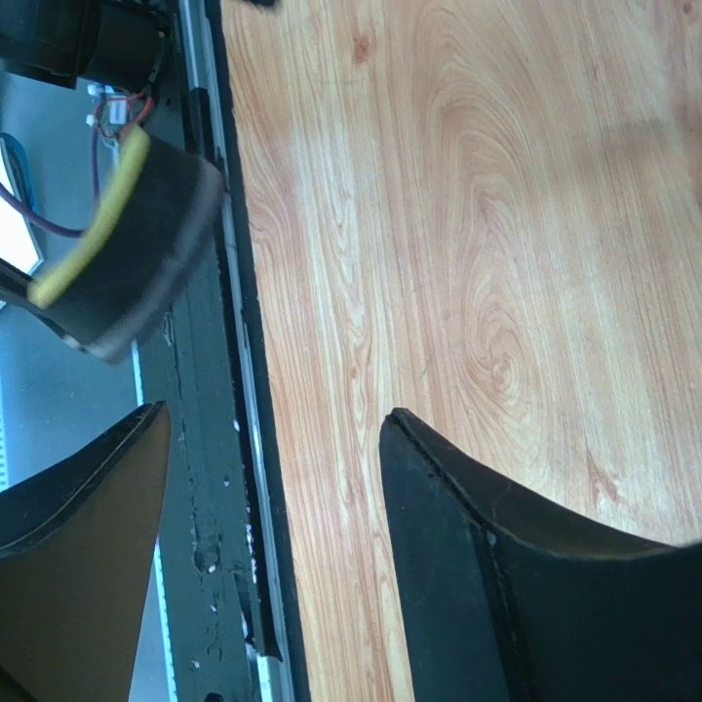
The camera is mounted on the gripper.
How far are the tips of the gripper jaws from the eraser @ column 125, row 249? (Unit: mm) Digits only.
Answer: 65
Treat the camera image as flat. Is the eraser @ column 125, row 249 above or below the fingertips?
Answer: above
